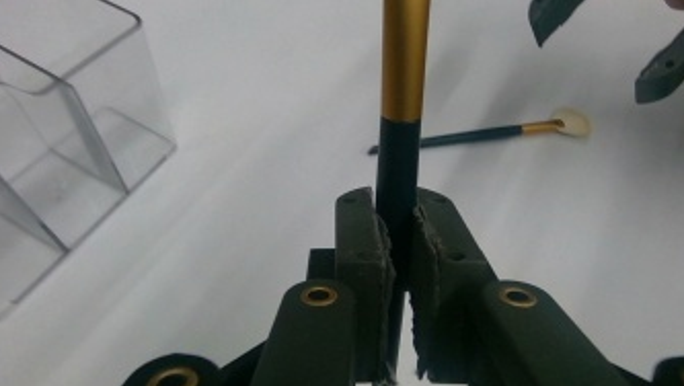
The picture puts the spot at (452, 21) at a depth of 14.3 inches.
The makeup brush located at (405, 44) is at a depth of 3.1 inches.
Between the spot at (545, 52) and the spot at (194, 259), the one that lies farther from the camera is the spot at (545, 52).
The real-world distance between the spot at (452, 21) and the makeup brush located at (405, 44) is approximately 12.4 inches.
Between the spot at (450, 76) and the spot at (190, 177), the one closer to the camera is the spot at (190, 177).
